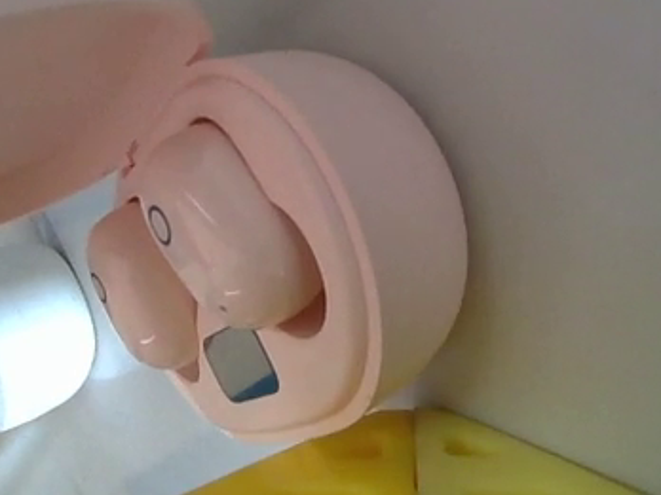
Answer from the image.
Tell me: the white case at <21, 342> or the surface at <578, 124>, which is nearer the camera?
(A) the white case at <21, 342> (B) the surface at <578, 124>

B

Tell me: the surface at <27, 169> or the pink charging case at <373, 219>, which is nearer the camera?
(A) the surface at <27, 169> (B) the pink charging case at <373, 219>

B

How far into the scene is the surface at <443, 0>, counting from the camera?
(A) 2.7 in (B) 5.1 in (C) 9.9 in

A

